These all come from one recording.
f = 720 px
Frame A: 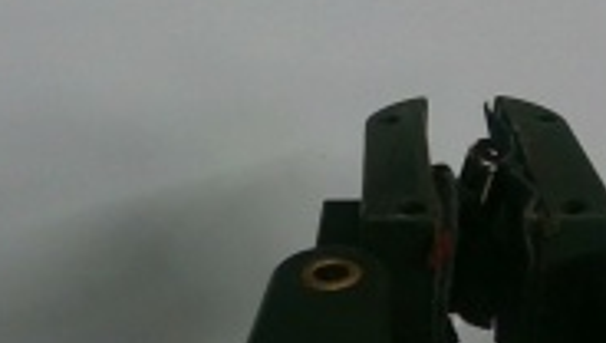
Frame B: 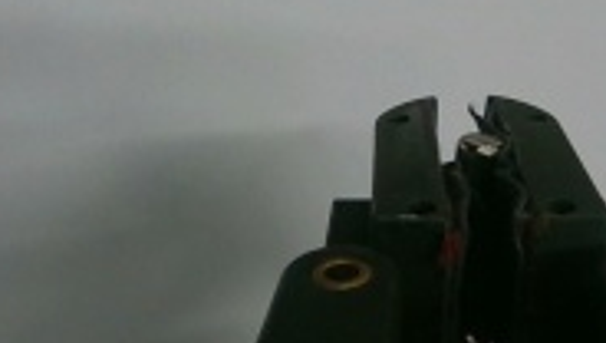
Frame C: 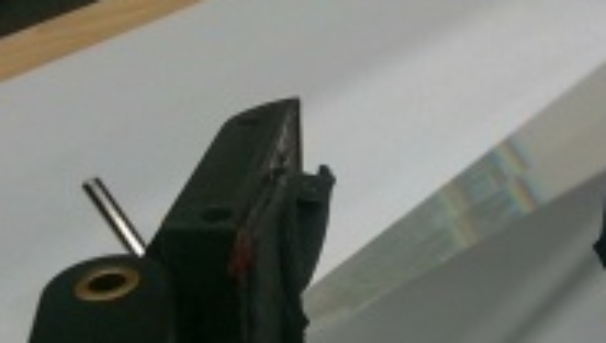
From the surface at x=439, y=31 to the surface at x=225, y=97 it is 116 mm.
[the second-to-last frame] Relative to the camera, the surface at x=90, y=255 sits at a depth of 121 mm.
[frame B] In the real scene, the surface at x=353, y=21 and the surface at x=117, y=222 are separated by 75 mm, point to point.
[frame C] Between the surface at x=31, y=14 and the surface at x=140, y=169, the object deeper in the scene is the surface at x=31, y=14.
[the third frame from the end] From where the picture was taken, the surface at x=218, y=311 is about 136 mm away.
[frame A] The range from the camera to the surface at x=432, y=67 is 190 mm.
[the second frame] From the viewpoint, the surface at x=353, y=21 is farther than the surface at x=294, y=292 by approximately 97 mm.
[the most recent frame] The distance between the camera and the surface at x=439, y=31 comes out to 362 mm.
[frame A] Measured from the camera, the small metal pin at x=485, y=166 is 90 mm away.
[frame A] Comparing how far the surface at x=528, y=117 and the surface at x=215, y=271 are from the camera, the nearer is the surface at x=528, y=117.
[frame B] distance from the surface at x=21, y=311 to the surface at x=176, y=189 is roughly 32 mm
